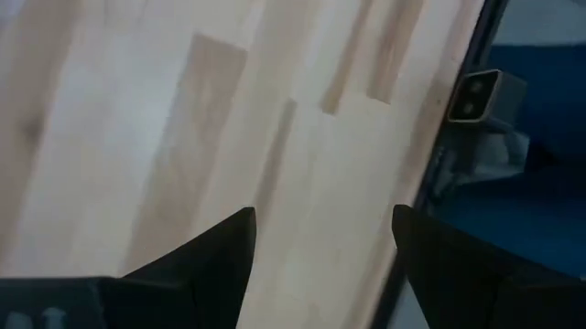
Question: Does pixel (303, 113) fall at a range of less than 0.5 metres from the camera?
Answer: yes

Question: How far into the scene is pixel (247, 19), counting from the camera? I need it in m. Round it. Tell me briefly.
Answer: In camera coordinates, pixel (247, 19) has a depth of 0.24 metres.

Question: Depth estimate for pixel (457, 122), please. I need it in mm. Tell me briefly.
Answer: Looking through the camera, pixel (457, 122) is about 256 millimetres away.

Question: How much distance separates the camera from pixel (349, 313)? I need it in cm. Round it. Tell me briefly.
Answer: Pixel (349, 313) has a depth from the camera of 28 centimetres.

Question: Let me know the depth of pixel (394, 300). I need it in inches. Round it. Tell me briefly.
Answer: From where the picture was taken, pixel (394, 300) is about 11 inches away.

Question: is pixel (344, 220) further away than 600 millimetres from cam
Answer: no

